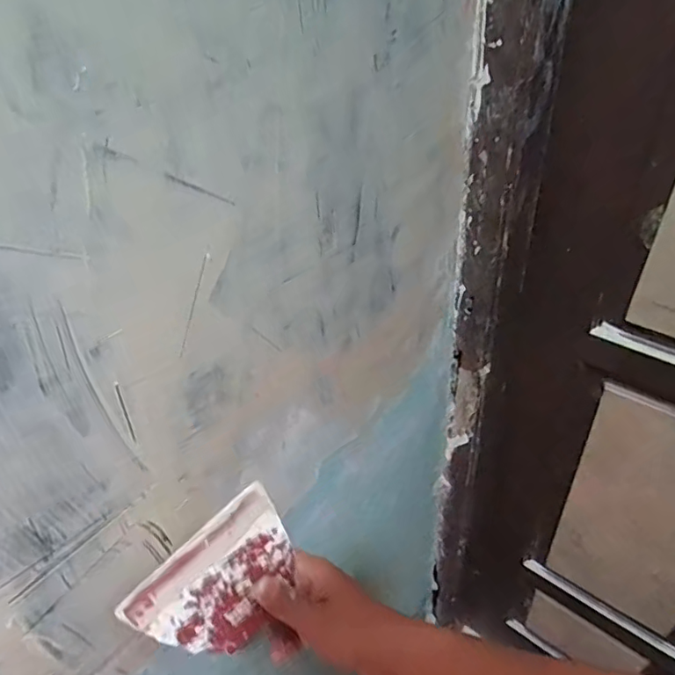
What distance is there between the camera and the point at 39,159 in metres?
0.245

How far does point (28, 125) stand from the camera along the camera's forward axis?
0.772 ft

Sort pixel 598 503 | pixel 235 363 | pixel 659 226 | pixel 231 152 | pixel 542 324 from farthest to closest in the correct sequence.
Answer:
pixel 598 503 > pixel 542 324 > pixel 659 226 > pixel 235 363 > pixel 231 152

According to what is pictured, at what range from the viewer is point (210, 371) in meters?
0.382

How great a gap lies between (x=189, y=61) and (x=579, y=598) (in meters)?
1.062

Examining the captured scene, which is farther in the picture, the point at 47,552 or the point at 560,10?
the point at 560,10

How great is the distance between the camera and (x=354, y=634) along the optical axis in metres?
0.415

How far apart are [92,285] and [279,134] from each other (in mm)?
153

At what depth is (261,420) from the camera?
0.454 m

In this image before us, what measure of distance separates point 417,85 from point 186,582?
1.388ft

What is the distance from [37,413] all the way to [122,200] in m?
0.123

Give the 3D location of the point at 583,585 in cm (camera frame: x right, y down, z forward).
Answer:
(43.6, 44.0, 96.1)

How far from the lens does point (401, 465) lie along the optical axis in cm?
74.1

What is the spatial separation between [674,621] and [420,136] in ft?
2.859

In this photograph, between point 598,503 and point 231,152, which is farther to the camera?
point 598,503

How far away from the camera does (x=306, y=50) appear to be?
34.0cm

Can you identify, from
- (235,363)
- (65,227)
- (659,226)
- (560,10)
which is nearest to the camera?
(65,227)

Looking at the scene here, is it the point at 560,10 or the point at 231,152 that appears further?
the point at 560,10

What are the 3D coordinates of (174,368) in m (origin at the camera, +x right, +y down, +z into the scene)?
(-0.106, 0.020, 0.352)

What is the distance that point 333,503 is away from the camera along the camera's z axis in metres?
0.610

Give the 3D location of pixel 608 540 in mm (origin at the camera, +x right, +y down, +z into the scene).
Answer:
(434, 326, 867)

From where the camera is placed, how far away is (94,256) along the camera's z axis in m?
0.281

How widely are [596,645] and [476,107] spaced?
0.986 m
